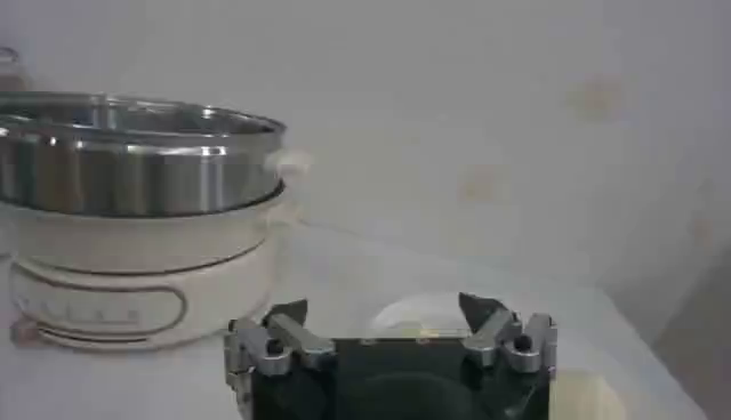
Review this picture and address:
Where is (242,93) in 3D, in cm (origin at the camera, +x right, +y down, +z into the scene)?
(-24.9, -24.3, 73.7)

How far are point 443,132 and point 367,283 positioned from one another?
0.967ft

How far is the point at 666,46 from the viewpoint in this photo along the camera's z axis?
557 millimetres

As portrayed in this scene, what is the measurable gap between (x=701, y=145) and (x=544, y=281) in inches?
12.63

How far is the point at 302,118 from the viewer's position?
2.374 feet

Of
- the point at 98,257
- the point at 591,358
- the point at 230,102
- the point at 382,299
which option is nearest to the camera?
the point at 98,257

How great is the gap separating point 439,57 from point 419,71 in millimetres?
38

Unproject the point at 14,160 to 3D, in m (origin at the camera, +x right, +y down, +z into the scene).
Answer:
(-0.296, -0.047, 0.311)

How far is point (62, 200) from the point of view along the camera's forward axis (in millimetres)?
319

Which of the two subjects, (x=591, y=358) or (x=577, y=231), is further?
(x=577, y=231)

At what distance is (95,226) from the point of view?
0.330 metres

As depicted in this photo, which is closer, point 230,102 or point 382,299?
point 382,299

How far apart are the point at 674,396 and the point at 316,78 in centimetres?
69.9

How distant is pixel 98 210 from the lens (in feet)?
1.070

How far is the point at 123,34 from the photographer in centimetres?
74.7

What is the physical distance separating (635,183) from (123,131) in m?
0.717

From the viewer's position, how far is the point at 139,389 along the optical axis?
34.7cm

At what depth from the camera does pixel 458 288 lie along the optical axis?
2.022 feet

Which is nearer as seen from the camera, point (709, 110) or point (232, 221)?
point (232, 221)

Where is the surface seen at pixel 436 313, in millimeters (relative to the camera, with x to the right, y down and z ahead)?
(89, 128, 505)

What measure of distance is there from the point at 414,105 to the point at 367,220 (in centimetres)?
23.6

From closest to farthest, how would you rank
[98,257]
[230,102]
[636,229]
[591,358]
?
[98,257], [591,358], [636,229], [230,102]

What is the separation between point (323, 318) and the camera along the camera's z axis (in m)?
0.491
